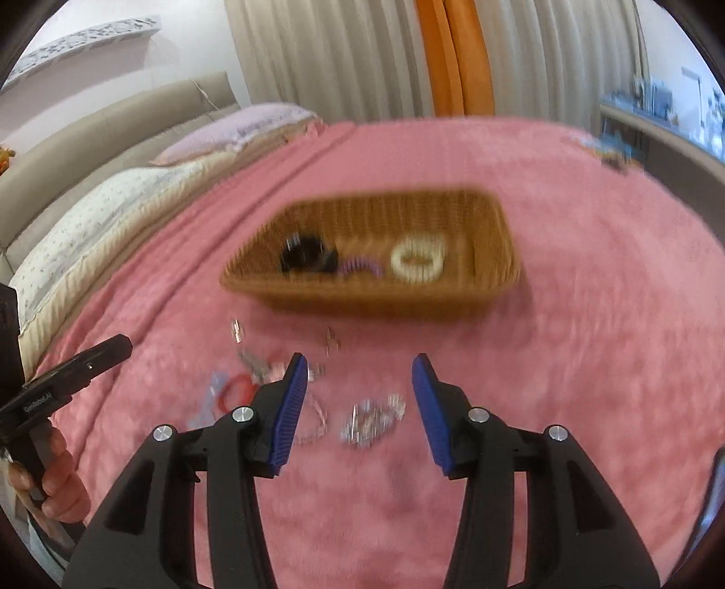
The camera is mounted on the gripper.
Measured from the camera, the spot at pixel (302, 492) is 154 mm away.
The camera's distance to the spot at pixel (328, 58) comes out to 1413 mm.
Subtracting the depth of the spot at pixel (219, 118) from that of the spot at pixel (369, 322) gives -972 mm.
